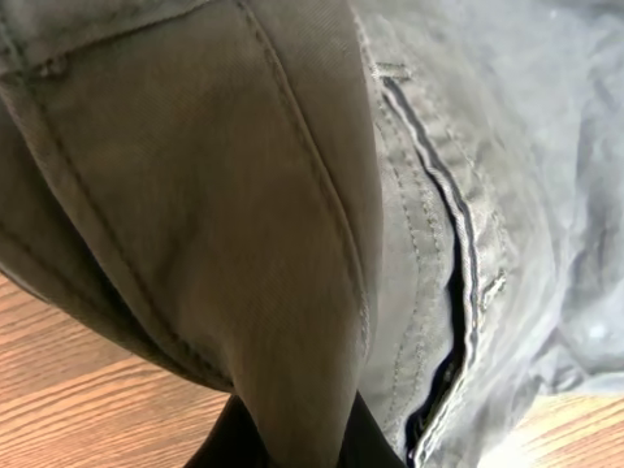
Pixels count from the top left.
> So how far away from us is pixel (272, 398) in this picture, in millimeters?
73 millimeters.
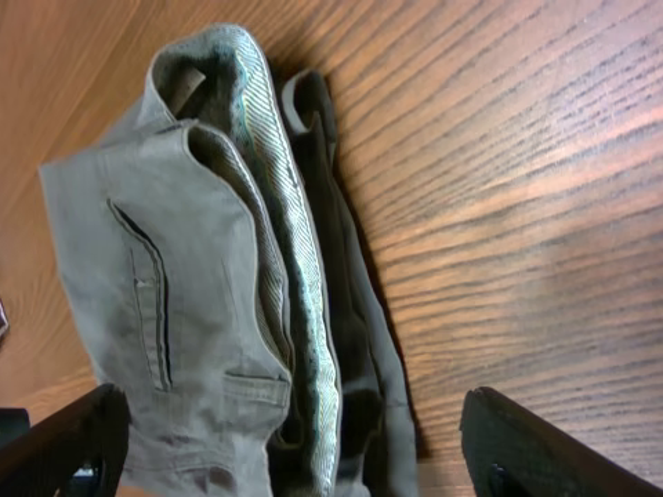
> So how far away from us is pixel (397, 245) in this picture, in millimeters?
227 millimeters.
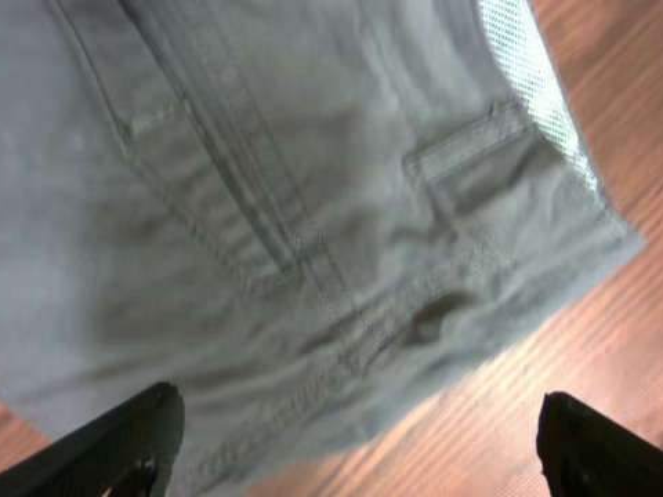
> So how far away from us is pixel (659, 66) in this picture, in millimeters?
214 millimeters.
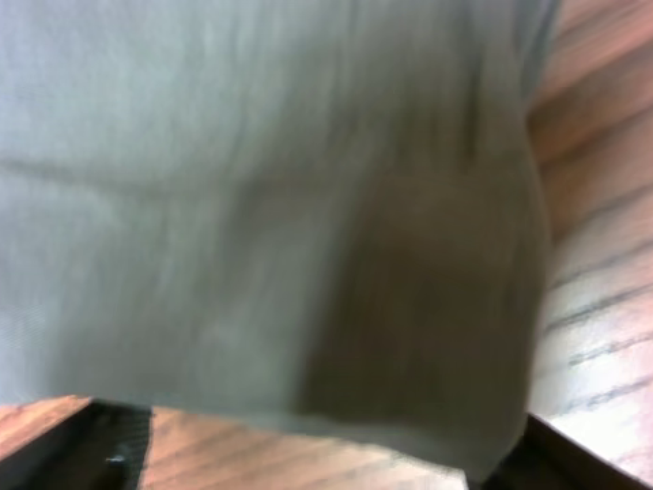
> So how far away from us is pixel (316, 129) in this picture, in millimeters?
83 millimeters.
